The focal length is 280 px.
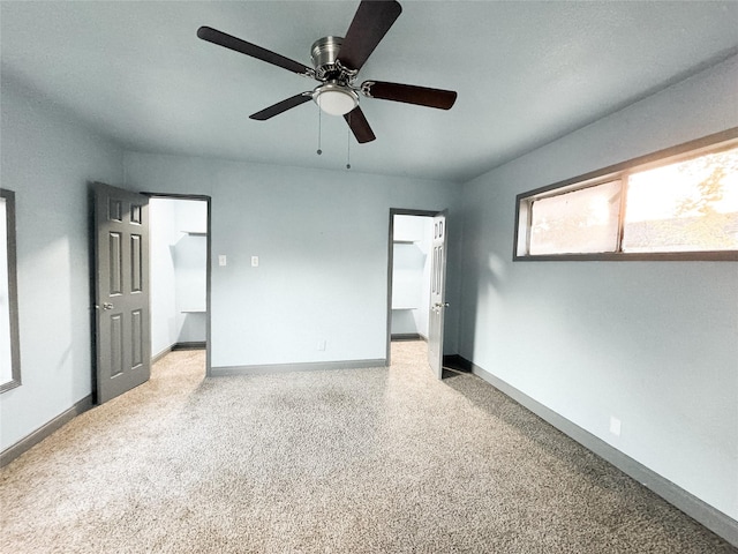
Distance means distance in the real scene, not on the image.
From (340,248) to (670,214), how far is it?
284cm

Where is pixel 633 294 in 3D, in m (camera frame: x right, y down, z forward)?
(1.77, 0.12, 1.90)

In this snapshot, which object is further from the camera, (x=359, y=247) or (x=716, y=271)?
(x=359, y=247)

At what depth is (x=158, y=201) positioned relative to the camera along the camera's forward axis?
12.4 ft

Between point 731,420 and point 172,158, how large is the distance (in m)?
4.77

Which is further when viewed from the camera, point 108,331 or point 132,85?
point 108,331

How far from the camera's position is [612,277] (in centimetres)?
202

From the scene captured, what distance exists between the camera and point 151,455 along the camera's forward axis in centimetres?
195

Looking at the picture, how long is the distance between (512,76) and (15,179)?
322 cm

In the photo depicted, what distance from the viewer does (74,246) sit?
7.77 ft

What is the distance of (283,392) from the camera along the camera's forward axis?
115 inches

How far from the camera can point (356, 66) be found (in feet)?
4.25

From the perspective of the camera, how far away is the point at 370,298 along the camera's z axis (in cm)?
365

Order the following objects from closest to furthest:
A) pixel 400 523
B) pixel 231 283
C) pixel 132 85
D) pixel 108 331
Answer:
pixel 400 523 → pixel 132 85 → pixel 108 331 → pixel 231 283

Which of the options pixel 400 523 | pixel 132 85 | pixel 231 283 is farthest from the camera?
pixel 231 283

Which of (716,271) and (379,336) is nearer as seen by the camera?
(716,271)

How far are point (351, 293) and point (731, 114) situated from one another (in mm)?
3170

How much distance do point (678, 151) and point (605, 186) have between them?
503mm

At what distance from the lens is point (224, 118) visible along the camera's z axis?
224cm

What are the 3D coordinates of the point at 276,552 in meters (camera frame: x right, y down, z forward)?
(-0.43, 1.27, 1.31)

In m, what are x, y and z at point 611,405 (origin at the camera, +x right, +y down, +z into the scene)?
(1.72, 0.91, 2.02)

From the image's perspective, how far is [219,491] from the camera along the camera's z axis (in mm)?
1662

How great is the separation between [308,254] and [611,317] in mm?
2909
